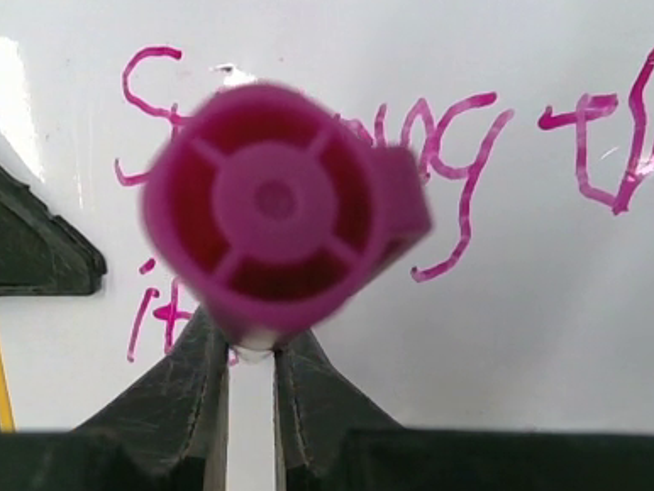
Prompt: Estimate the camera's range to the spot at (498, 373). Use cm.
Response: 18.7

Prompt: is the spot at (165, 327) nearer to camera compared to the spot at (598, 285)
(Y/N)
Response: N

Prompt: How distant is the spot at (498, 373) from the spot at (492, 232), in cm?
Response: 4.1

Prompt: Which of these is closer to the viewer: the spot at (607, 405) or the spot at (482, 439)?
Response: spot at (482, 439)

